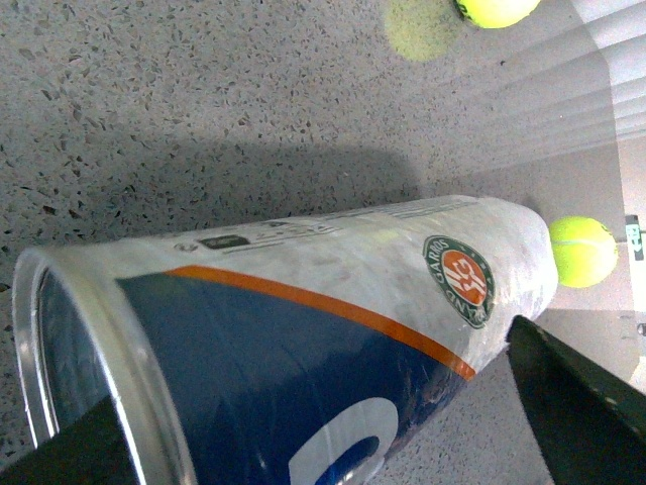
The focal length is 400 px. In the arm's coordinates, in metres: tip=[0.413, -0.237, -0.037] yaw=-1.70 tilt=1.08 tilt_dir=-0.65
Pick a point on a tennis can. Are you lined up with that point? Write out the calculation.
Tennis can: pixel (319, 368)
Going straight down, the gripper lands at: (357, 333)
Offset right in the picture ~ -0.022 m
Offset up in the picture ~ -0.010 m
Picture right, in the arm's axes = (cos(yaw), sin(yaw)) = (cos(-1.70), sin(-1.70)) = (-0.129, -0.992)
Picture up, in the arm's axes = (-sin(yaw), cos(yaw)) = (0.992, -0.129)
Move = offset right * picture right + offset up * picture up = -0.022 * (-0.129, -0.992) + (-0.010) * (0.992, -0.129) = (-0.007, 0.023) m
New position = tip + move = (0.413, -0.237) + (-0.007, 0.023) = (0.406, -0.214) m
Length of the move = sqrt((-0.007)**2 + 0.023**2) = 0.024 m
Lined up (within 0.02 m)? 0.024 >= 0.02, so no
